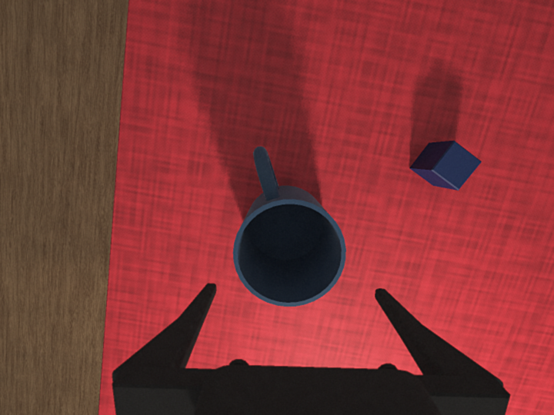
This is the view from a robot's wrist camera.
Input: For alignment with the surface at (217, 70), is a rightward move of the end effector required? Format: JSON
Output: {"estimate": false}
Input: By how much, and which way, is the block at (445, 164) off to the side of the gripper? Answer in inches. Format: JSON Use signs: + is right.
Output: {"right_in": 4.8}
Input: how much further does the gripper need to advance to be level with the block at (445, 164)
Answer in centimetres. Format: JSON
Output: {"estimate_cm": 10.7}
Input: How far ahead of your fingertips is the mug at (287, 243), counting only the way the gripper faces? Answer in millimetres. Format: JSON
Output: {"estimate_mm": 136}
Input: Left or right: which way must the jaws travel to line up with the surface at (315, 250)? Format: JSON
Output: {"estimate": "right"}
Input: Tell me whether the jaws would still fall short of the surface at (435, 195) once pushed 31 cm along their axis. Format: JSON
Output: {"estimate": false}
